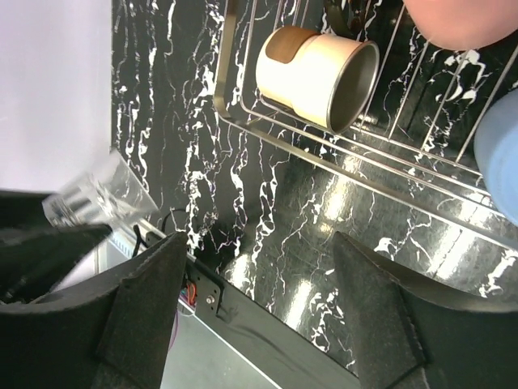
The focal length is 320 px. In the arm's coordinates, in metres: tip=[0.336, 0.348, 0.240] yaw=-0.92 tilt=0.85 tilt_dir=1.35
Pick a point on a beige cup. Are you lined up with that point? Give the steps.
Beige cup: pixel (319, 74)
Where the gripper would land if it went straight down: (391, 170)
Gap right in the picture: about -0.035 m
Gap up in the picture: about 0.087 m
Picture right, in the arm's axes = (cos(yaw), sin(yaw)) = (cos(-0.92), sin(-0.92)) = (0.606, -0.796)
Picture up, in the arm's axes = (-sin(yaw), cos(yaw)) = (0.796, 0.606)
Move = gap right * picture right + gap up * picture up = -0.035 * (0.606, -0.796) + 0.087 * (0.796, 0.606) = (0.048, 0.081) m
Goal = tip + move = (0.336, 0.348) + (0.048, 0.081) = (0.384, 0.429) m
Distance to move = sqrt(0.048^2 + 0.081^2) = 0.094 m
Lined up (within 0.02 m)? 0.094 >= 0.02, so no
